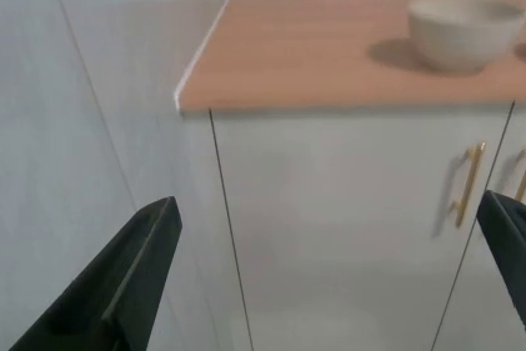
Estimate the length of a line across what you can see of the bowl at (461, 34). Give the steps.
Real span ≈ 12.4 cm
Opposite edges: (410, 34), (516, 34)
Span in the image = 516 − 410 = 106 px
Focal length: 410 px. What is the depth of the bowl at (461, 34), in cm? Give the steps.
Distance from the camera = focal length × real span ÷ span in the image = 410 × 12.4 ÷ 106 = 48.0 cm
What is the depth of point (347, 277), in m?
0.738
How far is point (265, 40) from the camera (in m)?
0.624
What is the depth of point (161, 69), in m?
0.438
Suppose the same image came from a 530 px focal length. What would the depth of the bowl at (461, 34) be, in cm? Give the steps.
Distance from the camera = focal length × real span ÷ span in the image = 530 × 12.4 ÷ 106 = 62.0 cm
